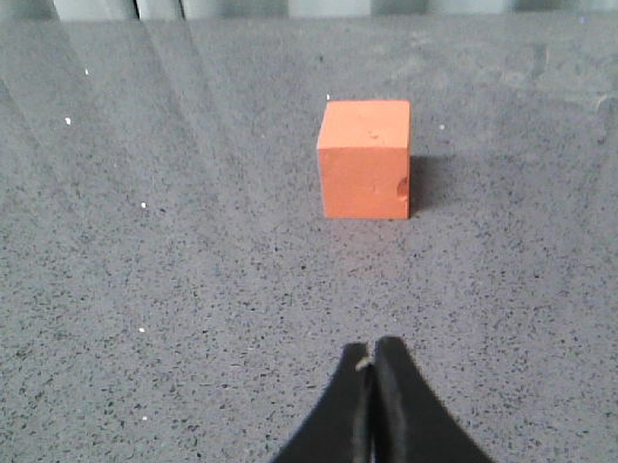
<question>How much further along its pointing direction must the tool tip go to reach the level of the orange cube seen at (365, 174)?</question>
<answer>273 mm</answer>
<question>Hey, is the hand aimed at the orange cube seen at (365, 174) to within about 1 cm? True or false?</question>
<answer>false</answer>
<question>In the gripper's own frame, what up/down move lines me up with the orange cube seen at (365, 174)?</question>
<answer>down: 31 mm</answer>
